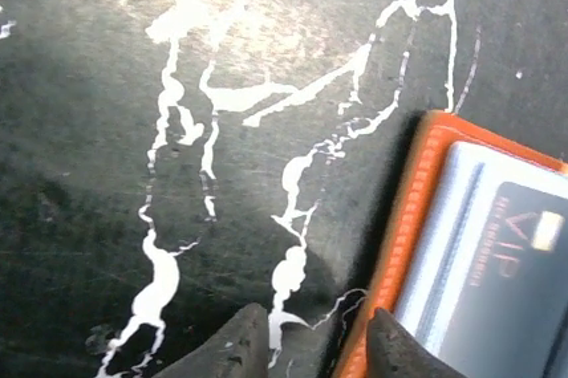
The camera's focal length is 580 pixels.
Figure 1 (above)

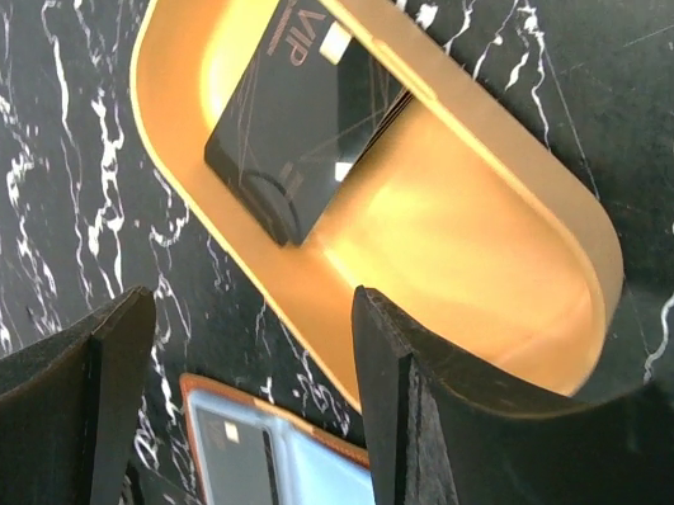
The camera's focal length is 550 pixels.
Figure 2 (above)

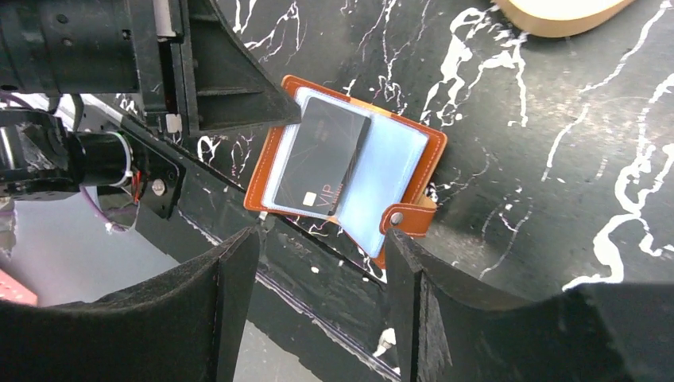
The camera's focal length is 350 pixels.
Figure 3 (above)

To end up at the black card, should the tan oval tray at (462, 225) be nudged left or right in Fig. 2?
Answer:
Left
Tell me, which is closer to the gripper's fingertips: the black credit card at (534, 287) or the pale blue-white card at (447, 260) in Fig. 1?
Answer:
The pale blue-white card
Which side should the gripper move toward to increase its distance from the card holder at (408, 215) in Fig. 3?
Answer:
Left
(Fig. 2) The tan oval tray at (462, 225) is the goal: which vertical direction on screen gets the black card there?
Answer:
Down
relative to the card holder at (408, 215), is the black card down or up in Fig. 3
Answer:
Up
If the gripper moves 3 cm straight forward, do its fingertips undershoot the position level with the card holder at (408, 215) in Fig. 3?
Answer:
Yes
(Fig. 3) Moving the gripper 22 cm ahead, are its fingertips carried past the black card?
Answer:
Yes
